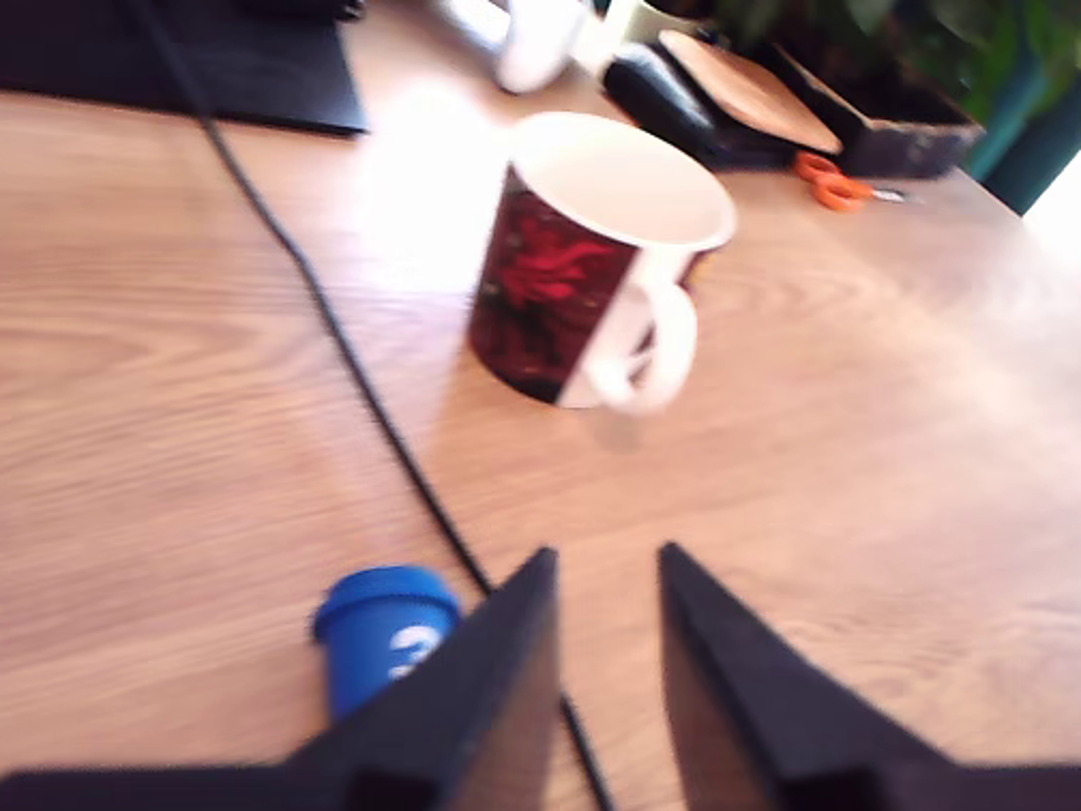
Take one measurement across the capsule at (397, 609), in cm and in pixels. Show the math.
Actual size: about 3.2 cm
Opposite edges: (326, 659), (440, 579)
Size in pixels = sqrt((440 - 326)^2 + (659 - 579)^2) = 139 px
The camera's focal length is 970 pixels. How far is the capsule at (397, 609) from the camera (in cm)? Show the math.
Distance from the camera = focal length * actual size / size in pixels = 970 * 3.2 / 139 = 22.3 cm
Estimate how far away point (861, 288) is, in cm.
51.8
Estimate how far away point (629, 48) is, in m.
0.60
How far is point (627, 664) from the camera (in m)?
0.28
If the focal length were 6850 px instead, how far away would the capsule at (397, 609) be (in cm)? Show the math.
Distance from the camera = focal length * actual size / size in pixels = 6850 * 3.2 / 139 = 157.7 cm
